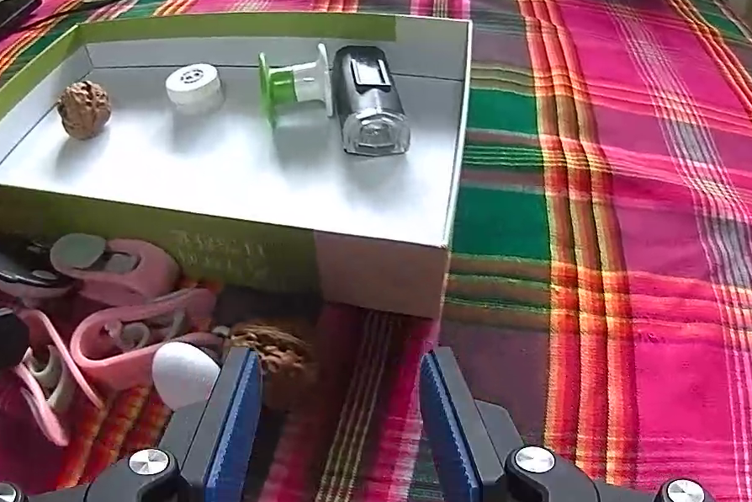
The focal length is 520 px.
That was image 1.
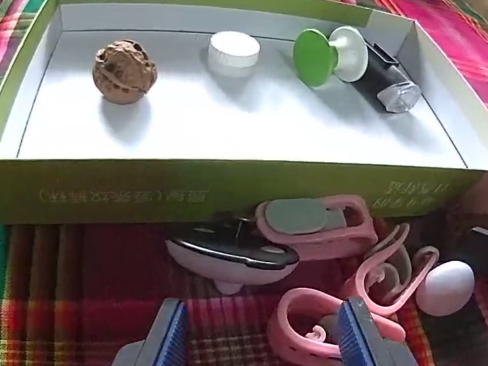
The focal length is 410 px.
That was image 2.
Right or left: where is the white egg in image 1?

left

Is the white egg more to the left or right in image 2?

right

